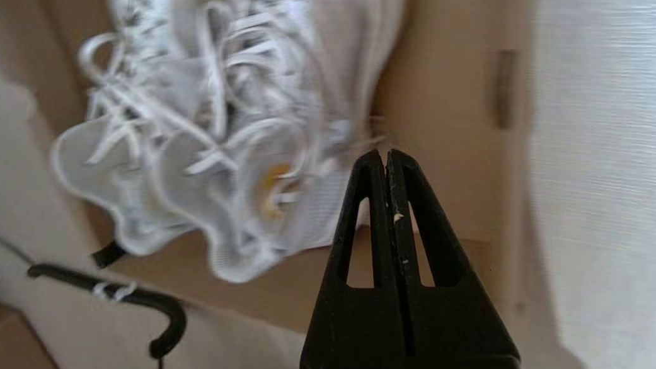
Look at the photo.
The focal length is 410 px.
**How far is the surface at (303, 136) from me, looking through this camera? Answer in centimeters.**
Around 23.5 cm.

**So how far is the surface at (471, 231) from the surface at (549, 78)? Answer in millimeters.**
Just about 108 mm.

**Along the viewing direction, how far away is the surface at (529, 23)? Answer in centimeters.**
I'd estimate 21.9 cm.

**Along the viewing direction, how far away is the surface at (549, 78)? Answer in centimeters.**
Around 22.7 cm.

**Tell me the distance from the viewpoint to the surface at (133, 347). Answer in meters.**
The depth is 0.688 m.

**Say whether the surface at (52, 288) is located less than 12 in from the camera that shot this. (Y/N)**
N

